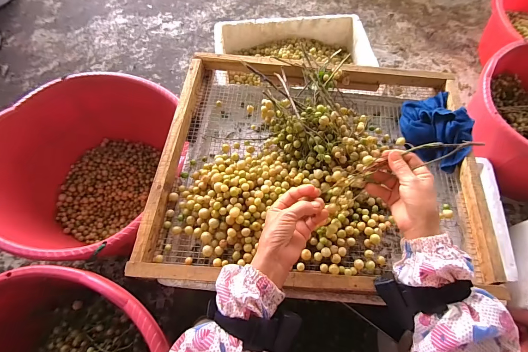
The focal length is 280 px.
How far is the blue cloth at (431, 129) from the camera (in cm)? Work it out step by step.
Opposite edges: (447, 92), (447, 172)
True size ≈ 16.2 cm
Apparent size = 172 - 92 = 80 px
Depth = focal length * true size / apparent size = 280 * 16.2 / 80 = 56.7 cm
